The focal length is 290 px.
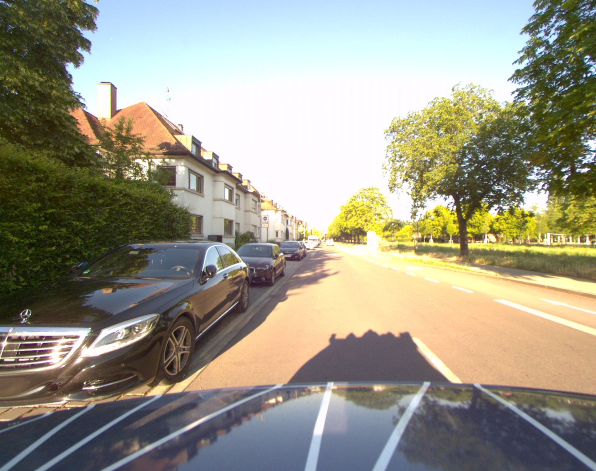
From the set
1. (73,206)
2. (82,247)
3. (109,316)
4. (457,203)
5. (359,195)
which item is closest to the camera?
(109,316)

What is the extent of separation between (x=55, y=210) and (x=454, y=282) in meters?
11.3

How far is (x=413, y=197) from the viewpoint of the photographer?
59.2ft

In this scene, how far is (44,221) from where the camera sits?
21.6ft

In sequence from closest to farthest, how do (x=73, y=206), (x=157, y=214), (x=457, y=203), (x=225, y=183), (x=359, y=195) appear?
(x=73, y=206)
(x=157, y=214)
(x=457, y=203)
(x=225, y=183)
(x=359, y=195)

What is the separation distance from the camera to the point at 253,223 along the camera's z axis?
34.3 metres

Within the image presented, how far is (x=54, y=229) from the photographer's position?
6.83 metres

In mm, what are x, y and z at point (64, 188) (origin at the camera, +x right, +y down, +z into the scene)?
(-5177, -1049, 7152)

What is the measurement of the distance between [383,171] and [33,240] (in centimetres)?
1755

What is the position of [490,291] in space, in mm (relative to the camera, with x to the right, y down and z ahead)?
(5797, 1672, 7895)

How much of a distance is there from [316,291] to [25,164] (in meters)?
7.31

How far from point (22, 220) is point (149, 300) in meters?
4.41

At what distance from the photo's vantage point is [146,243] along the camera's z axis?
9889mm

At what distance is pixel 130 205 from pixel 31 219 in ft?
10.1

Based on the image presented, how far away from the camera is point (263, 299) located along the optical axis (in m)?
8.29

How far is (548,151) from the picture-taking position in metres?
8.65

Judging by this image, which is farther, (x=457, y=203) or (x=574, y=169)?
(x=457, y=203)

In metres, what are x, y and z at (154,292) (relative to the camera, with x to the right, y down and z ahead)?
(-1.78, 0.72, 3.88)

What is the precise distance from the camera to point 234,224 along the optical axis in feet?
89.4

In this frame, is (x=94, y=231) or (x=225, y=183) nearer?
(x=94, y=231)

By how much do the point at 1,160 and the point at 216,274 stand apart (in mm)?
4171

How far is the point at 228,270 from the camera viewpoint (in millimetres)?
5549

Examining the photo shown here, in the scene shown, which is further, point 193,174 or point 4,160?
point 193,174
